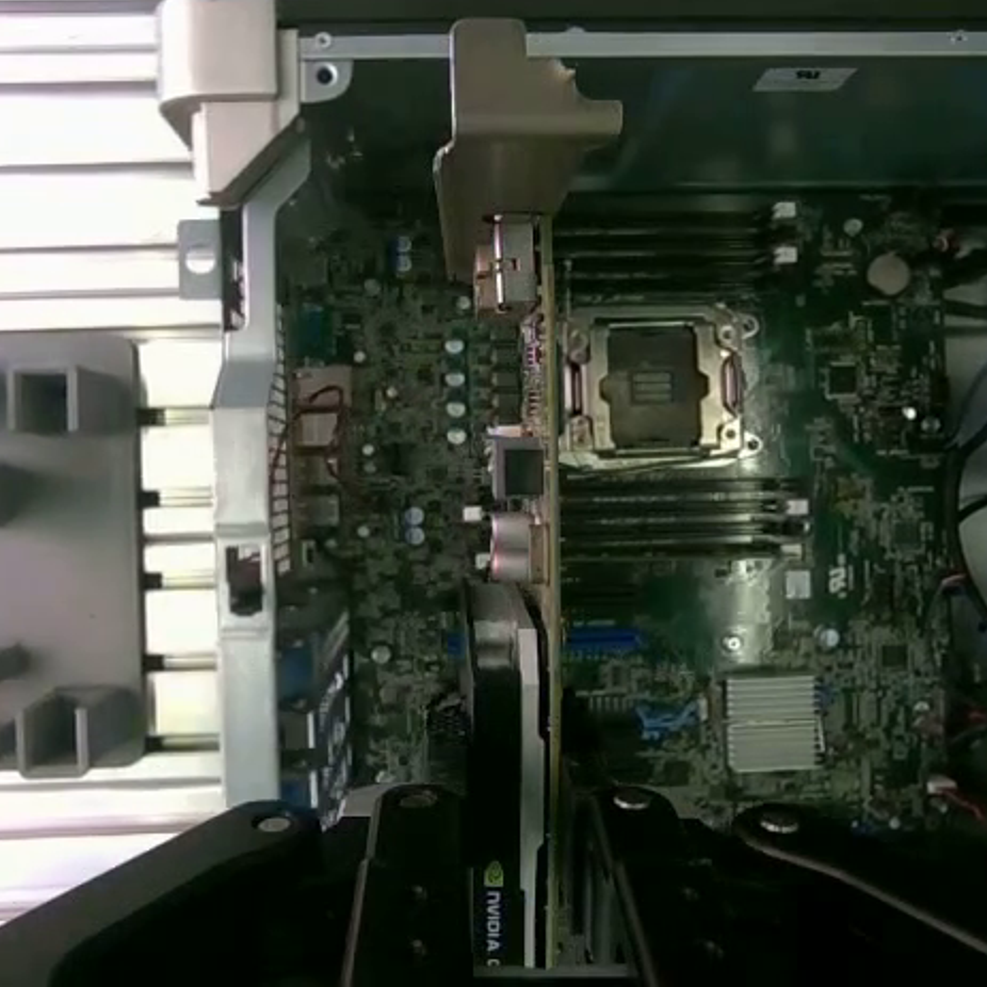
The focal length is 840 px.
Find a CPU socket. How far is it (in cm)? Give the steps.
Location: (651, 369)
Endpoints: (660, 305), (660, 461)
Size in pixels = 461 - 305 = 156 px
Actual size ≈ 7.4 cm
Distance from the camera = focal length * actual size / size in pixels = 840 * 7.4 / 156 = 39.8 cm
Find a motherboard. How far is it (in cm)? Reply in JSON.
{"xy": [751, 423], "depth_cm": 40.2}
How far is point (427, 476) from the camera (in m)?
0.398
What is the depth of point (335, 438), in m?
0.375
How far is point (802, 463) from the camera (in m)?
0.404
